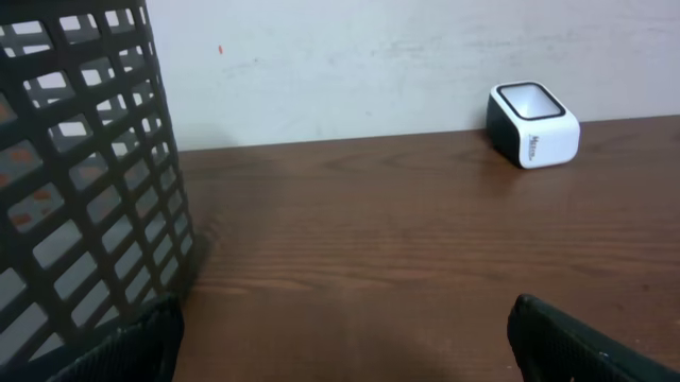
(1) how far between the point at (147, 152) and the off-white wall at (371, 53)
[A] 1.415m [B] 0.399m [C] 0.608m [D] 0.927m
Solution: B
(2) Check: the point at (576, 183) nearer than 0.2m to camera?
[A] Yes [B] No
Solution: B
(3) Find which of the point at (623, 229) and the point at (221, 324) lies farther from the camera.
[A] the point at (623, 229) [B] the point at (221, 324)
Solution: A
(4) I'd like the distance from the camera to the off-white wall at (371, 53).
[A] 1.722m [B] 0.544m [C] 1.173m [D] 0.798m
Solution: B
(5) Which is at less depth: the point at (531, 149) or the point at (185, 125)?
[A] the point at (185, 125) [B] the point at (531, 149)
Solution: B
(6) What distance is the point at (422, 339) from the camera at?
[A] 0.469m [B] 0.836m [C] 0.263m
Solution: C
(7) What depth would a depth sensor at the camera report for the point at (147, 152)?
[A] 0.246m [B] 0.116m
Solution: A
